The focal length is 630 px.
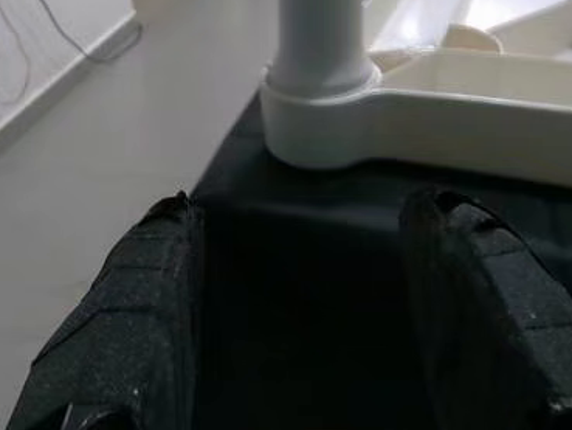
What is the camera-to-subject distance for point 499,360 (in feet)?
0.231

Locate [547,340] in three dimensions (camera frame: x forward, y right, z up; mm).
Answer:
(67, 27, -13)

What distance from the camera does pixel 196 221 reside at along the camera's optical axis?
93 mm

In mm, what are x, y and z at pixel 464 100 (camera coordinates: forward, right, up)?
(243, 69, 45)

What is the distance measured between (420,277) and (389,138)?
0.593 ft

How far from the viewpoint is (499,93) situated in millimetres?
289

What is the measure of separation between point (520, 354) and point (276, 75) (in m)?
0.209

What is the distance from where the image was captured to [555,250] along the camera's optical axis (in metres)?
0.232

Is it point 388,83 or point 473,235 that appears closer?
point 473,235

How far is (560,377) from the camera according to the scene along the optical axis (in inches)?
2.50

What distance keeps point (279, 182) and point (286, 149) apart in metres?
0.015

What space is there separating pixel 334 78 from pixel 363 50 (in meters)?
0.019

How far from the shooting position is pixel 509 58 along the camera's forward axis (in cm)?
28.5

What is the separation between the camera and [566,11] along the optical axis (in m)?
0.356

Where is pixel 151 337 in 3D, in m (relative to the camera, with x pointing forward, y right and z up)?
(0.067, -0.014, -0.013)

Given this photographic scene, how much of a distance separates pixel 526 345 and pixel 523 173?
0.201 m

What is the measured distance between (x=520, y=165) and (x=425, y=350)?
17.8 centimetres

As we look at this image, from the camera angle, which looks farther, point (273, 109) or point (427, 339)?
point (273, 109)

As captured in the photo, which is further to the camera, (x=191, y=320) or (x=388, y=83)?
(x=388, y=83)

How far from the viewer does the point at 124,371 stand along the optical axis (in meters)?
0.063

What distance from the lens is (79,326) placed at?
0.227 ft
